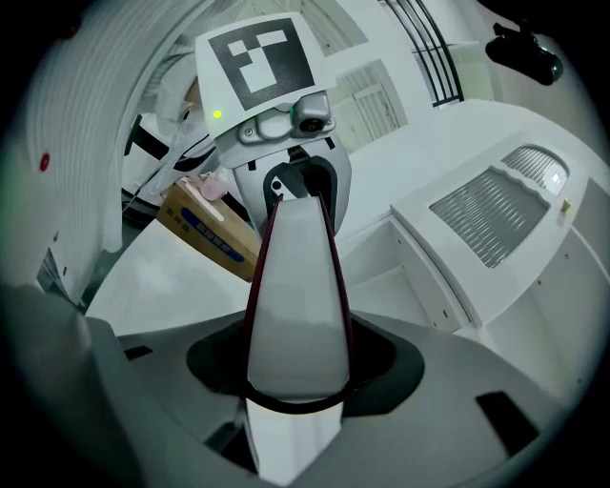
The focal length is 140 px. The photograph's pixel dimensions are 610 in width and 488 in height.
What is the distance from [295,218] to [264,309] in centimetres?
7.7

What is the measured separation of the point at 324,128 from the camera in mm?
101

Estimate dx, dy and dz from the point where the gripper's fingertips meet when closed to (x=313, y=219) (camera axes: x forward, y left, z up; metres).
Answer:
(0.017, -0.014, 0.071)

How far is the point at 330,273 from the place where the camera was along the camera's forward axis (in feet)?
0.323

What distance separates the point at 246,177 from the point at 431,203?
1.143 ft

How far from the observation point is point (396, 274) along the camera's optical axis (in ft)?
1.404

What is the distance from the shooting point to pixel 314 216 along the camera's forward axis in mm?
125

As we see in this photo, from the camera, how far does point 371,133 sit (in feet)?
7.863

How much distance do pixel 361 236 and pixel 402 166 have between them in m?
0.839

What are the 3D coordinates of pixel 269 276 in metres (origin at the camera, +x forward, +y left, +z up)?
(0.098, 0.025, -0.026)

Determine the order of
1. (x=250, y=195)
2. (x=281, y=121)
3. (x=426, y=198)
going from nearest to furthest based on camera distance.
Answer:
(x=281, y=121) < (x=250, y=195) < (x=426, y=198)

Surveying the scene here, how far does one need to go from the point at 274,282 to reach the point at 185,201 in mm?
696

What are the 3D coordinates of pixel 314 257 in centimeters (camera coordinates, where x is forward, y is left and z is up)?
(10.6, -0.7, -1.3)

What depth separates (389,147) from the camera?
1.050 m

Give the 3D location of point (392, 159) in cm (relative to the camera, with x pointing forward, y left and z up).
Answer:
(90.6, -66.2, 61.0)

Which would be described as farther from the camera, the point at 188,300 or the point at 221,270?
the point at 221,270

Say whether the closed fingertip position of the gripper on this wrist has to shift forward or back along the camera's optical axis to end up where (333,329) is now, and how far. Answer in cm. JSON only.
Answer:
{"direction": "back", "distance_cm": 3.6}

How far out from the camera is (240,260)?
0.749 m

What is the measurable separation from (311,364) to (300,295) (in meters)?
0.041

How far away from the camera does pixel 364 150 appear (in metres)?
1.310

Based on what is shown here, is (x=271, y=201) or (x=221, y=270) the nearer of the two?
(x=271, y=201)

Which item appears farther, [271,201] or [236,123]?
[271,201]

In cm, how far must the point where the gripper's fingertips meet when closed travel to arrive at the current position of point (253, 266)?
73.6

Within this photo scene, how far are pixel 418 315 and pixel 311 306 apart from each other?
43.0cm

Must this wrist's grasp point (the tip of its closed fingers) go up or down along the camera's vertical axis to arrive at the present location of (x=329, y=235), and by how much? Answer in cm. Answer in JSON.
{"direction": "up", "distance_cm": 5.7}

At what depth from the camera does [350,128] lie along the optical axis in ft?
9.753

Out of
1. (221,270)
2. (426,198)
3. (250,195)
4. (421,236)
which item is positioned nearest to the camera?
(250,195)
